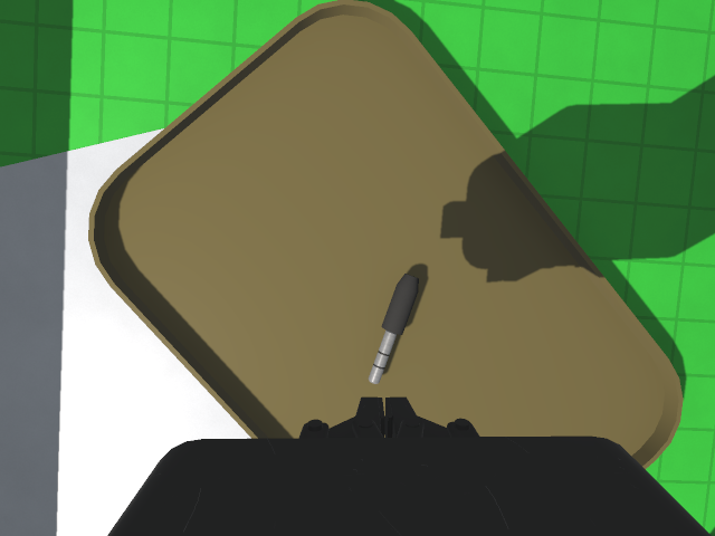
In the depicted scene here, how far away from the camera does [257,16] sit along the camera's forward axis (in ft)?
0.808

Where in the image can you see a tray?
(326,238)

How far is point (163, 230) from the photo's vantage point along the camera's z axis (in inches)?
9.73

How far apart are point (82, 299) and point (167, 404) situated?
72mm

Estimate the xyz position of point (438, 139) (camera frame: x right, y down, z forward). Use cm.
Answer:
(4.4, -7.0, 25.3)

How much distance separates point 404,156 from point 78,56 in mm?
176

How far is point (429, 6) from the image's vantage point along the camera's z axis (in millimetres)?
252

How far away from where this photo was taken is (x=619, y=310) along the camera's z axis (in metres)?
0.262

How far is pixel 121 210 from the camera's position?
24.5 cm

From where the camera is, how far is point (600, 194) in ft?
0.871

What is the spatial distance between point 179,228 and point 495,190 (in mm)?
171

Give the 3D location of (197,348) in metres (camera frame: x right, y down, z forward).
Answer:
(-0.086, 0.043, 0.253)

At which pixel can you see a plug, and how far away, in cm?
(394, 322), 24.7 cm

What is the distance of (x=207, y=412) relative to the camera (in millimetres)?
259

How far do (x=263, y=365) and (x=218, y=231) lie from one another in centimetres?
7.6

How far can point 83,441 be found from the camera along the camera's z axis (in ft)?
0.837
